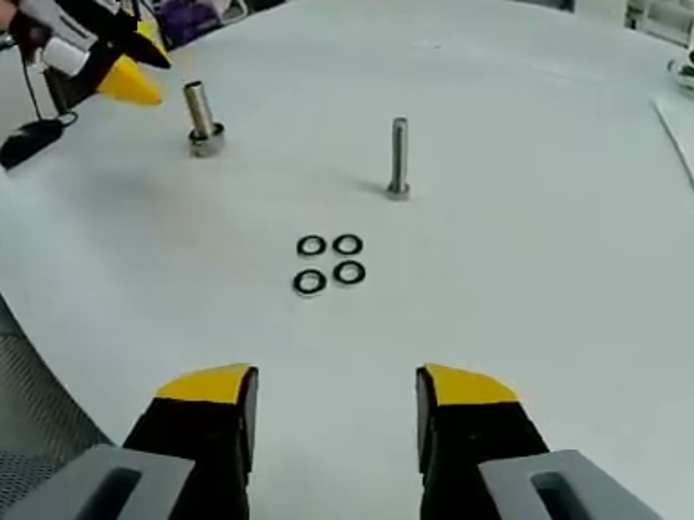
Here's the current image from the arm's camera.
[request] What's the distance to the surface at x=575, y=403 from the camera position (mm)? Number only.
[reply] 159
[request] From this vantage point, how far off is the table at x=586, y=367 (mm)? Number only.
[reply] 171
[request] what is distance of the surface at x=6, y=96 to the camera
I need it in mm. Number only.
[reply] 1254
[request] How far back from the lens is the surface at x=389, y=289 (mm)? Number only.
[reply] 218
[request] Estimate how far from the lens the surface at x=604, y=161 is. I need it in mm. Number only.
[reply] 286
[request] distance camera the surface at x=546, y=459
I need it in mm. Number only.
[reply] 64
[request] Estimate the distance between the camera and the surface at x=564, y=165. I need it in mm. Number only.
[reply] 286
